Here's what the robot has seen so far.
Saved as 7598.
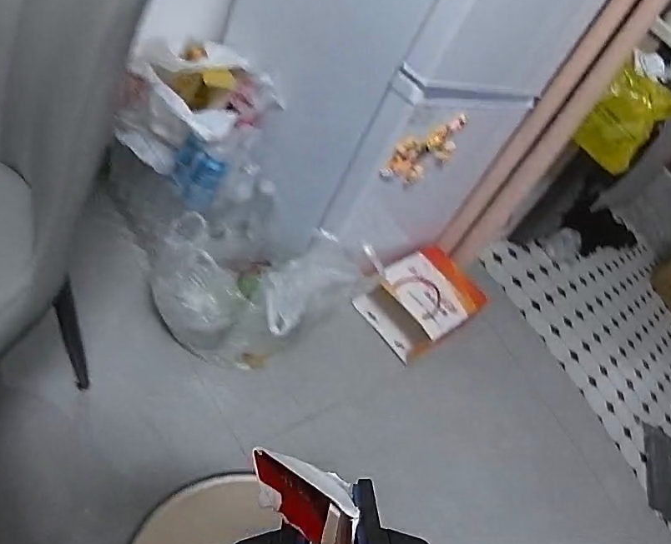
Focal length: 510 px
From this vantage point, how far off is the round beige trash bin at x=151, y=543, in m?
0.373 m.
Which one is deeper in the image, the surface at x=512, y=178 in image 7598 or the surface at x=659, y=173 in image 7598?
The surface at x=659, y=173 in image 7598.
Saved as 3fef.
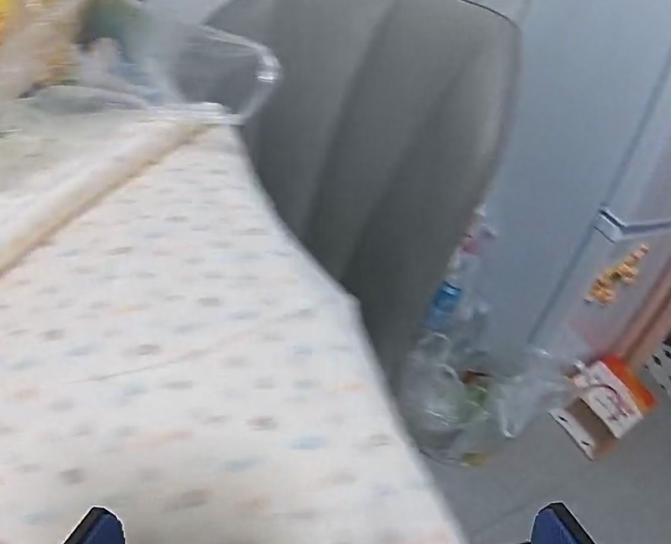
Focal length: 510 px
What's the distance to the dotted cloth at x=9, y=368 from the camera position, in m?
0.219 m.
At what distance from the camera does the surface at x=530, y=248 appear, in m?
1.074 m.
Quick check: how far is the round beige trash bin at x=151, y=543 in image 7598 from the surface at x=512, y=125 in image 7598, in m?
1.058 m.
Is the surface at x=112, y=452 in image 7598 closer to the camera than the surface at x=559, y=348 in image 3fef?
Yes.
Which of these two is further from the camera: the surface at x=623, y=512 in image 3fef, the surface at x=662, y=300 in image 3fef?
The surface at x=662, y=300 in image 3fef.
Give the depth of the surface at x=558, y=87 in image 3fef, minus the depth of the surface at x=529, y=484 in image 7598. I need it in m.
-0.140 m.
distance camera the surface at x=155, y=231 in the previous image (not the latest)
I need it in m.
1.022 m.
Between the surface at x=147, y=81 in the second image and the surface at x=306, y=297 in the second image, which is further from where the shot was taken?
The surface at x=147, y=81 in the second image.
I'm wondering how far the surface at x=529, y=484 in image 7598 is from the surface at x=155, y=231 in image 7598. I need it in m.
1.010 m.
